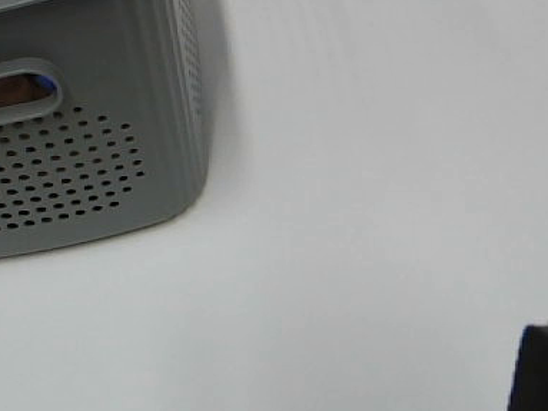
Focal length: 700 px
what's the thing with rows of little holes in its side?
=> a grey plastic basket
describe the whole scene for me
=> A grey plastic basket with small holes and a handle opening sits at the upper left on a plain white surface. Something brown and something blue show through the handle opening. A dark piece, probably part of the gripper, pokes in at the lower right, and the rest of the surface is empty.
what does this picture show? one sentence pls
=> A wrist camera view of a mostly bare white surface with part of a grey plastic basket at the upper left and a dark shape at the lower right edge.
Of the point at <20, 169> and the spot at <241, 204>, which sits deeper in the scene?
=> spot at <241, 204>
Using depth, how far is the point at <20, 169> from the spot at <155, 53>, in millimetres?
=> 102
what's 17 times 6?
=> 102
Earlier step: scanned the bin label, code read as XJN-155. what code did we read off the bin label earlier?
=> The bin label code was XJN-155.
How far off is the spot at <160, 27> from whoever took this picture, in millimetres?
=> 343
